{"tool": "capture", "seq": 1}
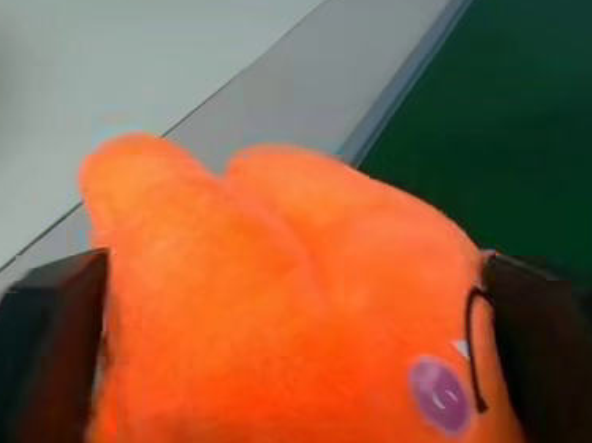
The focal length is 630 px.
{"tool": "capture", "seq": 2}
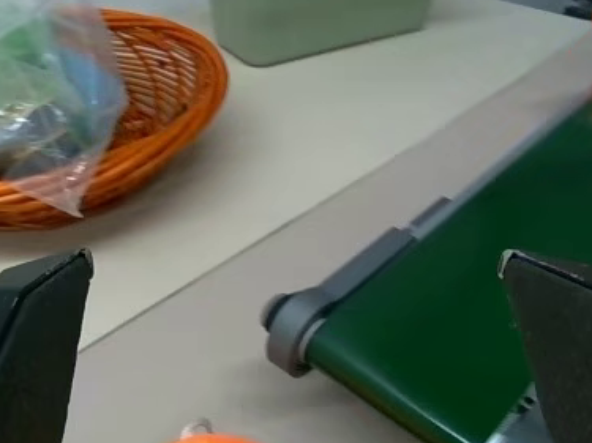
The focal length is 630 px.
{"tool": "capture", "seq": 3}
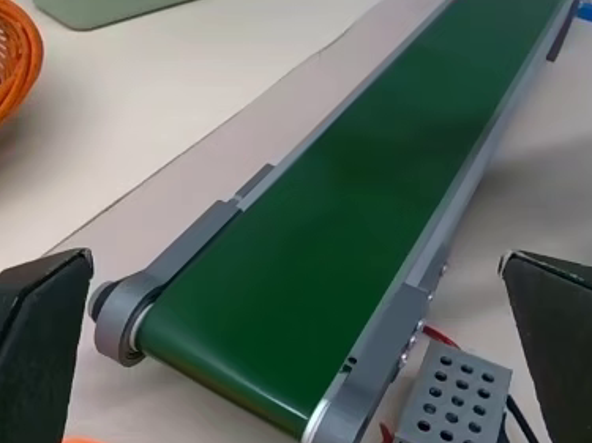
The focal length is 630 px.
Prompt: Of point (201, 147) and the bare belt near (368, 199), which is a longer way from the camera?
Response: Point (201, 147)

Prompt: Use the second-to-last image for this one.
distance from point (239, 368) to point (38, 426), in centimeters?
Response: 25.1 cm

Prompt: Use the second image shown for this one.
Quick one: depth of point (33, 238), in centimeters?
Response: 39.4 cm

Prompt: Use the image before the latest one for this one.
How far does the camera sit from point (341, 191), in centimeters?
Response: 45.8 cm

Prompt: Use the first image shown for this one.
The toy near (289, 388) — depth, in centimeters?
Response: 8.2 cm

